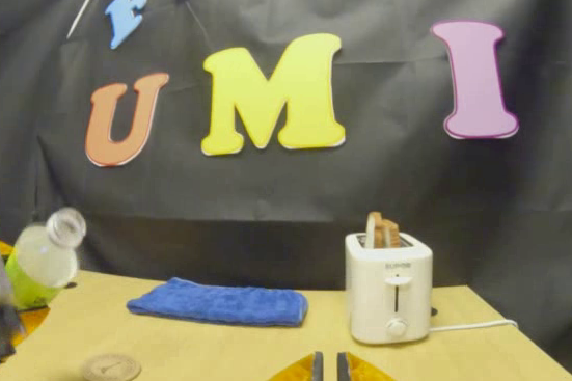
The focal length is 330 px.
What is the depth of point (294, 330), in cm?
53.9
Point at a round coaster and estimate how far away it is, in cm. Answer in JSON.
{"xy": [109, 370], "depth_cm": 32.7}
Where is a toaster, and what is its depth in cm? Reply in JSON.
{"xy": [390, 271], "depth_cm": 46.3}
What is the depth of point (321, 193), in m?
0.710
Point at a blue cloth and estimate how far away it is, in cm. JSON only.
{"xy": [224, 304], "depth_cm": 59.5}
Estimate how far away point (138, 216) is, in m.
0.775
